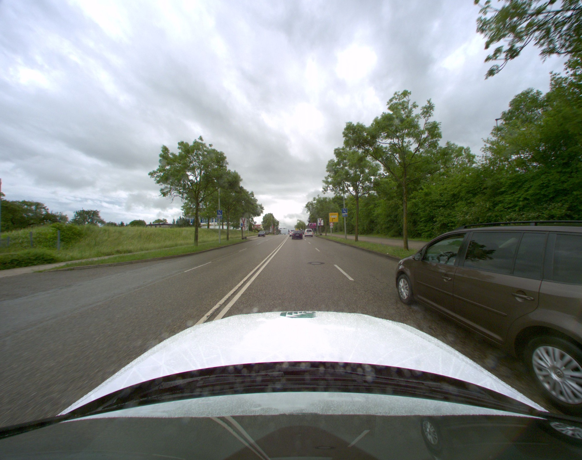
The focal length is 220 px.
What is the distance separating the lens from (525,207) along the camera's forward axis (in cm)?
1202

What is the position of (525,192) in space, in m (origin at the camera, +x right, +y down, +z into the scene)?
(12.48, -1.94, 11.77)

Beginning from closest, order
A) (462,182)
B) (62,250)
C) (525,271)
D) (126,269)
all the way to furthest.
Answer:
(525,271)
(126,269)
(62,250)
(462,182)

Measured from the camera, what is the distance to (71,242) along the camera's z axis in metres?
18.4

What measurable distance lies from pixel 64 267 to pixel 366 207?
38.1 meters

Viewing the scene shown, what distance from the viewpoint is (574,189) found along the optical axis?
10739 mm

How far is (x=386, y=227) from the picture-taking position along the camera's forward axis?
32550mm

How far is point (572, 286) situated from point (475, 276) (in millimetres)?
975

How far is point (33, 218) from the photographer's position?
4256cm

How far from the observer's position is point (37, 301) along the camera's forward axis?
5589 mm

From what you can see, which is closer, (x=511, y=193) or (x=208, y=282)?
(x=208, y=282)

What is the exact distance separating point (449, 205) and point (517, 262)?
20.0 meters

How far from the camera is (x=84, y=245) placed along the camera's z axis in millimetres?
18353

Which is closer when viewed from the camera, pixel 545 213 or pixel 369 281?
pixel 369 281

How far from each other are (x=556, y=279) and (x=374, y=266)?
693 cm

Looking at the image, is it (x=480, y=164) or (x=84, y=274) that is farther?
(x=480, y=164)

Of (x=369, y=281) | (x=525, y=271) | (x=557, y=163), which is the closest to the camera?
(x=525, y=271)

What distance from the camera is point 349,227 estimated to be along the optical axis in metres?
50.6

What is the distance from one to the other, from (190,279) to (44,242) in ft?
66.4

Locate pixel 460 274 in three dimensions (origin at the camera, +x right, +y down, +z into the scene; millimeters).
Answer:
(2287, 625, 3008)

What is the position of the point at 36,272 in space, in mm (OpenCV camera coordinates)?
(-10635, 1794, 8971)

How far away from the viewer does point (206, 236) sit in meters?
39.2

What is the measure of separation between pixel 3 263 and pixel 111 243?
902 cm
